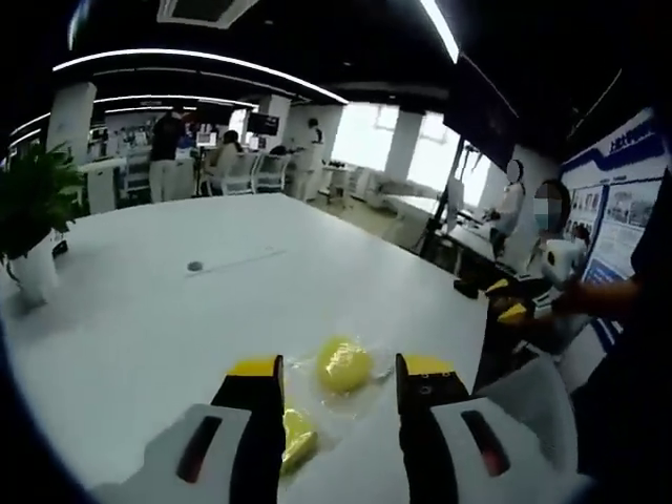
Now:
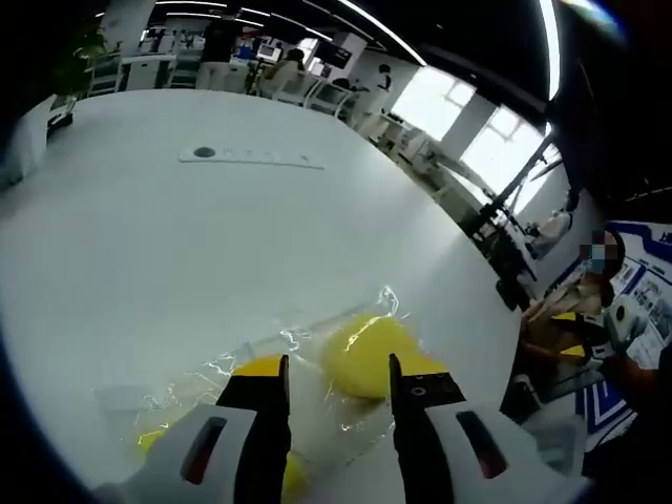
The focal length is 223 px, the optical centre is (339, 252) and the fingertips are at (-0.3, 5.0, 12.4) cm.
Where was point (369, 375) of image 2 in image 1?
[352, 375]
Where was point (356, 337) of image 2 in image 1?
[335, 355]
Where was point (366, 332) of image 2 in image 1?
[343, 350]
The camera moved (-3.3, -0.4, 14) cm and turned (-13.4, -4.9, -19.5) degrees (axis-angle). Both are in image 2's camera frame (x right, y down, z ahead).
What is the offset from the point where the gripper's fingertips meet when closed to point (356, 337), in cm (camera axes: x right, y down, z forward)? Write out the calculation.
Match in image 1: (335, 355)
Lens distortion: too large to triangulate
Estimated depth: about 16.7 cm
Right of the camera: about 1.3 cm
Down from the camera: about 6.8 cm
From the fingertips = (right, down, depth) - fingertips = (1.3, 6.8, 16.7) - (-0.3, 5.0, 12.4) = (1.6, 1.8, 4.3) cm
If I closed now, would that point be between the fingertips? no
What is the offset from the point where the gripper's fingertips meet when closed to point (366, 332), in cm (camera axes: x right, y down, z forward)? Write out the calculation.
Match in image 1: (343, 350)
Lens distortion: too large to triangulate
Estimated depth: about 17.3 cm
Right of the camera: about 2.2 cm
Down from the camera: about 6.6 cm
From the fingertips = (right, down, depth) - fingertips = (2.2, 6.6, 17.3) - (-0.3, 5.0, 12.4) = (2.5, 1.6, 4.9) cm
If I closed now, would that point be between the fingertips? no
